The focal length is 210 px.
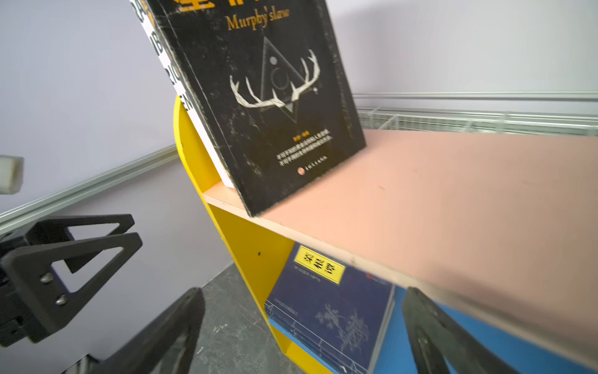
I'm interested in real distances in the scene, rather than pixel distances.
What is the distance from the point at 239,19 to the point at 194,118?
82 mm

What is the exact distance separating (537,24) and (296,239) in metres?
0.354

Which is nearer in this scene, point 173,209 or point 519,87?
point 519,87

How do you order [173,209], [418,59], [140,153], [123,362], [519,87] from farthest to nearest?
1. [173,209]
2. [140,153]
3. [418,59]
4. [519,87]
5. [123,362]

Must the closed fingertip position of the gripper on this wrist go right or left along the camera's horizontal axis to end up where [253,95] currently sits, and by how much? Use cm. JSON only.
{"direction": "left", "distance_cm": 3.9}

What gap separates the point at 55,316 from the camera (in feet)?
0.545

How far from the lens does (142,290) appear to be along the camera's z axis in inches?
22.63

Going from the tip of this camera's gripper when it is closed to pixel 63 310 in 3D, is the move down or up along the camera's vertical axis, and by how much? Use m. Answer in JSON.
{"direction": "down", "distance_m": 0.048}

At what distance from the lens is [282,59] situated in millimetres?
186

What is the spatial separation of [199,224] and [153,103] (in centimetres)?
33.0

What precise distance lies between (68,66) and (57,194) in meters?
0.236

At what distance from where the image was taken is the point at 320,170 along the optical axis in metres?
0.216

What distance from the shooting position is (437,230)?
5.48 inches

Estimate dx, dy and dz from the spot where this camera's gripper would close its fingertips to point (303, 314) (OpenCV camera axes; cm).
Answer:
(0.5, 15.0, 24.1)

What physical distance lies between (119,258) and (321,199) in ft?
0.658

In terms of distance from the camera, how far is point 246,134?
6.99 inches

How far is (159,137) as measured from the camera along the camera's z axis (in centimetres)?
52.0

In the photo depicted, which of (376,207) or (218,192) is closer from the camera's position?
(376,207)

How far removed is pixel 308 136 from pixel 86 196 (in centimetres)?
53.0

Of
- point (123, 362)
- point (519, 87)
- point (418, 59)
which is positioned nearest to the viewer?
point (123, 362)

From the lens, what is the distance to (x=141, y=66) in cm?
47.1

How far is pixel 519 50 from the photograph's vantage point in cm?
25.9

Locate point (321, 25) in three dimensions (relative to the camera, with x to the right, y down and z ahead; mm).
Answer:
(20, -140, 202)

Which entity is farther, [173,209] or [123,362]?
[173,209]

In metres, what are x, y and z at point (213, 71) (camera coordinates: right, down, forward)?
(-0.067, -0.078, 0.160)

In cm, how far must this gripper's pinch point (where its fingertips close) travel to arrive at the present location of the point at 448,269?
8.7

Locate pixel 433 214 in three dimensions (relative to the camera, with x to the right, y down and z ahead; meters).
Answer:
(0.095, 0.023, 0.151)
